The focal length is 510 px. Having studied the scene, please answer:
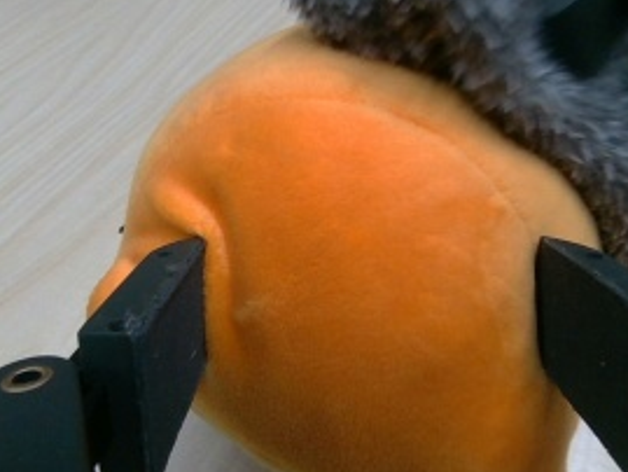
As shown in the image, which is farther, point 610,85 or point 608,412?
point 610,85

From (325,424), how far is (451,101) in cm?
6.7

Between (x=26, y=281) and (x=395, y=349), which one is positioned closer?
(x=395, y=349)

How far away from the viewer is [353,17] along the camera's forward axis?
10.2 cm

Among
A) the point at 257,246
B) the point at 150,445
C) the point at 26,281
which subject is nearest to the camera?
the point at 150,445

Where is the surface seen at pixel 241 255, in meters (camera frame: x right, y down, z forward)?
(-0.013, 0.004, 0.090)

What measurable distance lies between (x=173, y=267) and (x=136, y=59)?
279 mm

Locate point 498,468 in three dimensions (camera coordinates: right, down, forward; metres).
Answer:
(0.031, 0.039, 0.084)

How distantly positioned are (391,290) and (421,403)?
19 millimetres

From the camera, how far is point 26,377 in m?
0.06

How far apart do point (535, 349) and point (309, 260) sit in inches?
1.67

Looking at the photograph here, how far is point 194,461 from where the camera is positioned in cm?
16.1

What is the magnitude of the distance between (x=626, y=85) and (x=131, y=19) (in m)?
0.34

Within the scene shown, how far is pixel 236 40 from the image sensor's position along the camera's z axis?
1.081 feet

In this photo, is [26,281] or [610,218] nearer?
[610,218]

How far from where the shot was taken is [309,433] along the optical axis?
0.291ft

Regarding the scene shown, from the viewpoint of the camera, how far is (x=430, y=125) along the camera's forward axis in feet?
0.33

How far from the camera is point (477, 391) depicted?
83 mm

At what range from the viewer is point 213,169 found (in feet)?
0.30

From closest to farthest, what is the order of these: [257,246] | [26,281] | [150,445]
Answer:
1. [150,445]
2. [257,246]
3. [26,281]

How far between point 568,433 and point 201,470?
11.3cm

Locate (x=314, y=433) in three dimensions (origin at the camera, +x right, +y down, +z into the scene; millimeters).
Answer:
(0, 35, 89)

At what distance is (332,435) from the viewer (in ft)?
0.29
